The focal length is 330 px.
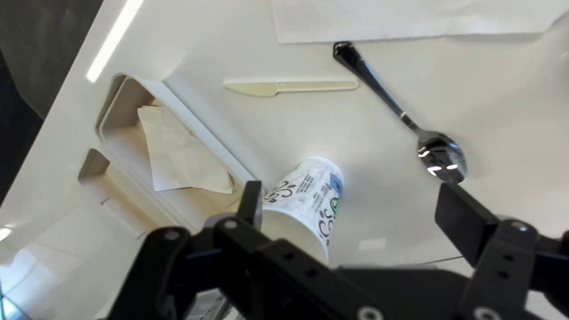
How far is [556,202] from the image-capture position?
295 mm

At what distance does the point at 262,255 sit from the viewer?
0.091m

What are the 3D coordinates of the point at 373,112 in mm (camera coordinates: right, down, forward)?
(83, -47, 315)

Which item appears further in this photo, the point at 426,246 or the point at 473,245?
the point at 426,246

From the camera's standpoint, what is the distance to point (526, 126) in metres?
0.270

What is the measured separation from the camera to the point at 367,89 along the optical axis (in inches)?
12.03

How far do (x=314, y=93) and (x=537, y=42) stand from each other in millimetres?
180

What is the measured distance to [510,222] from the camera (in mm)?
118

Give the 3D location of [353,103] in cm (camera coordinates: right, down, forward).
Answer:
(6.5, -5.6, 31.9)

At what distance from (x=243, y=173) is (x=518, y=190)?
284 mm

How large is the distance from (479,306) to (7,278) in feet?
5.203

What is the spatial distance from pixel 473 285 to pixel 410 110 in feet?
0.804

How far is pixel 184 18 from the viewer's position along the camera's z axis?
34.3 cm

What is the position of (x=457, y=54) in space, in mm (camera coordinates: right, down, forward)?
(136, -86, 262)

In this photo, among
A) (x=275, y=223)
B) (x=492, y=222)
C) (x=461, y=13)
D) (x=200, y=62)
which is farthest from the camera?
(x=200, y=62)

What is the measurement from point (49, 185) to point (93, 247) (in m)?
0.175

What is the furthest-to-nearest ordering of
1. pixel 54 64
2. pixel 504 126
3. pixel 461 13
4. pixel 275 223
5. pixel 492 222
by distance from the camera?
pixel 54 64 → pixel 275 223 → pixel 504 126 → pixel 461 13 → pixel 492 222

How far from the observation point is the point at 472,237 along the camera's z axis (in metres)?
0.129

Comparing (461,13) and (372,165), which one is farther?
(372,165)

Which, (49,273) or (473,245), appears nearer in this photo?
(473,245)

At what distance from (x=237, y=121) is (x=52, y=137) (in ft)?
1.279

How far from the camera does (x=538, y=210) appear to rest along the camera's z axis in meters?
0.305

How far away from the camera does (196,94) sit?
38.9 cm
